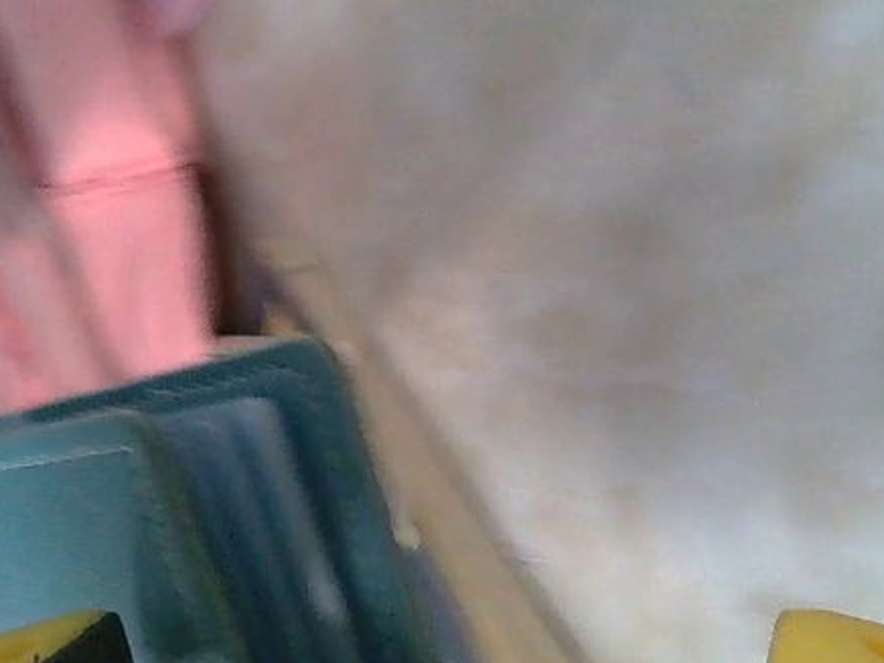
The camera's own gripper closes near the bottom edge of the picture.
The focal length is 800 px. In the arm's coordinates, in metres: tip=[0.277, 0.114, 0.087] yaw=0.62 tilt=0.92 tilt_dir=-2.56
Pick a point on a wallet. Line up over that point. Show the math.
Wallet: pixel (199, 564)
Going straight down, the gripper lands at: (806, 443)
Error right in the picture ~ -0.020 m
Error up in the picture ~ 0.010 m (measured in the arm's xy plane; from this camera angle, the point appears below the landing spot)
Picture right, in the arm's axes = (cos(yaw), sin(yaw)) = (cos(0.62), sin(0.62)) = (0.814, 0.581)
Picture up, in the arm's axes = (-sin(yaw), cos(yaw)) = (-0.581, 0.814)
Move = error right * picture right + error up * picture up = -0.020 * (0.814, 0.581) + 0.010 * (-0.581, 0.814) = (-0.022, -0.003) m
Goal = tip + move = (0.277, 0.114) + (-0.022, -0.003) = (0.255, 0.111) m
Length of the move = sqrt((-0.022)**2 + (-0.003)**2) = 0.022 m
Lined up already (within 0.02 m)? 0.022 >= 0.02, so no
